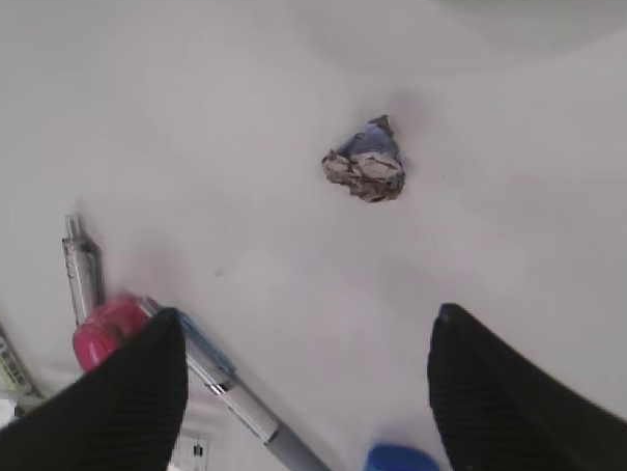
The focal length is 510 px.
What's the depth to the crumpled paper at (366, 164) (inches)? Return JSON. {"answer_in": 8.5}
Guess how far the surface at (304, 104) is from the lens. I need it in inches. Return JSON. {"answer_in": 9.2}
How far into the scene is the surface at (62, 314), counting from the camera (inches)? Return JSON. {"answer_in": 10.8}
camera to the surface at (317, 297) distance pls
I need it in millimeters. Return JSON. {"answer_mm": 251}
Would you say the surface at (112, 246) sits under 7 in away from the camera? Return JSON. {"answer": false}
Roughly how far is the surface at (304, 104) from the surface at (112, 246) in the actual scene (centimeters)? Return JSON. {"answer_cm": 12.3}
